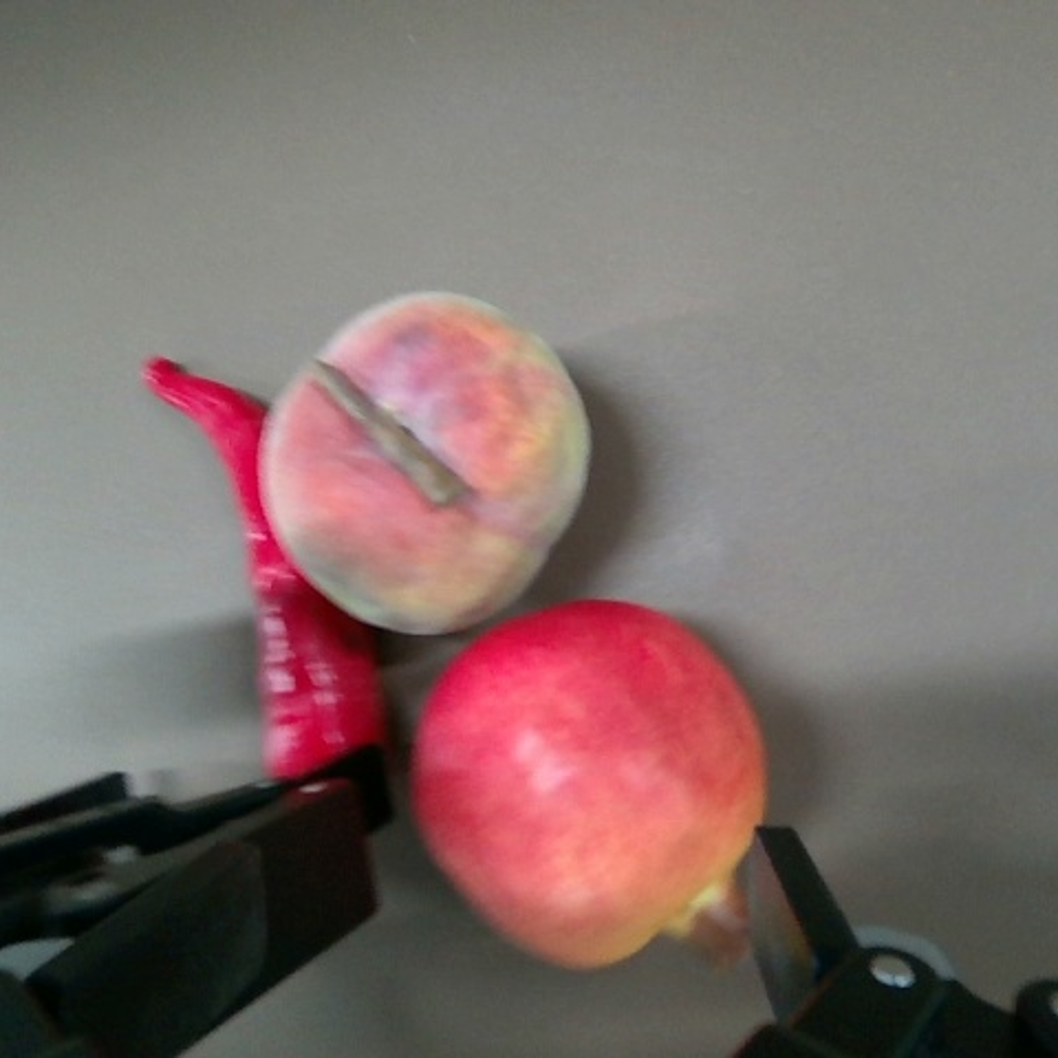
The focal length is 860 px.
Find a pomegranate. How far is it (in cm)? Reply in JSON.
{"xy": [587, 781], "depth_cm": 16.7}
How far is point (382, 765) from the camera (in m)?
0.231
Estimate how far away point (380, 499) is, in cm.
18.3
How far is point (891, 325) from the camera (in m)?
0.226
